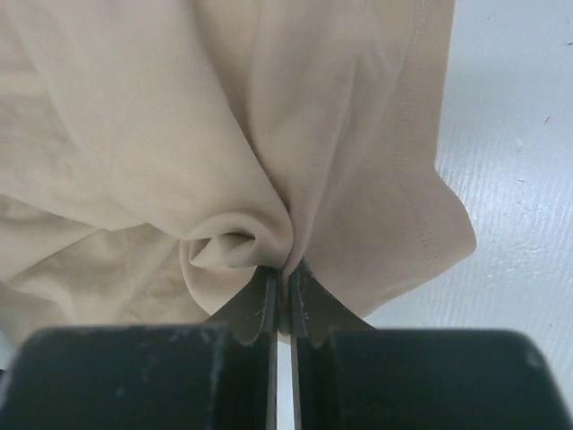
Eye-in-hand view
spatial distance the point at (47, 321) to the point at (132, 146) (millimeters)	142
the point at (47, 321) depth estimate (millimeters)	215
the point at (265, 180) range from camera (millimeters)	145
